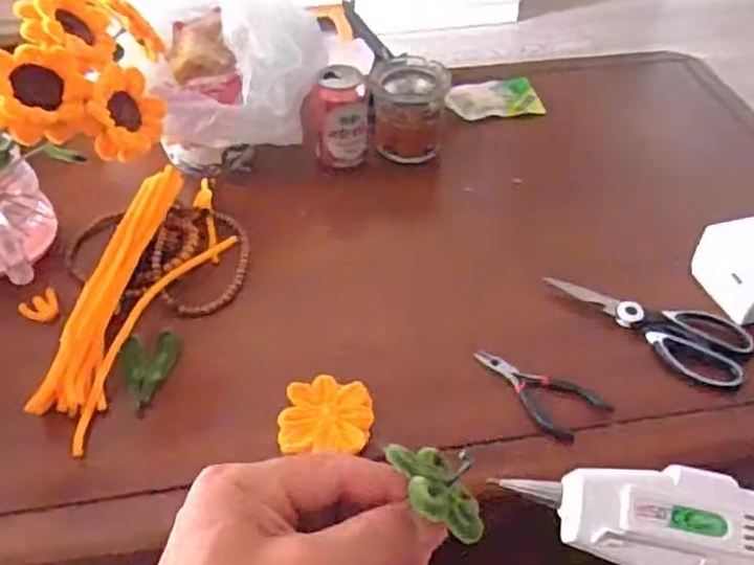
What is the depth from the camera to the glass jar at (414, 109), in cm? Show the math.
Edge pixels: (409, 55), (409, 164)
True size across the view ≈ 14.0 cm
Apparent size = 164 - 55 = 109 px
Focal length ≈ 720 px
Depth = focal length * true size / apparent size = 720 * 14.0 / 109 = 92.5 cm
